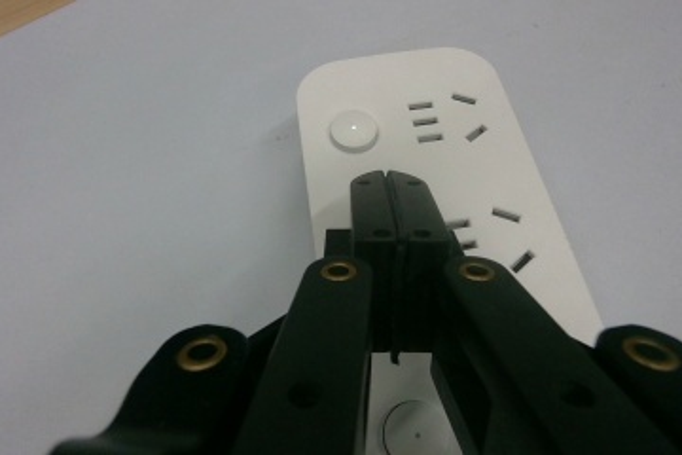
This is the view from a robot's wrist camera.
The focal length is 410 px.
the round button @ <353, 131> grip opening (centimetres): 1.5
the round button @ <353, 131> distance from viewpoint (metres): 0.128
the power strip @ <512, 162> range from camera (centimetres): 12.3
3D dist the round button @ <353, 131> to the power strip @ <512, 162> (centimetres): 4.9
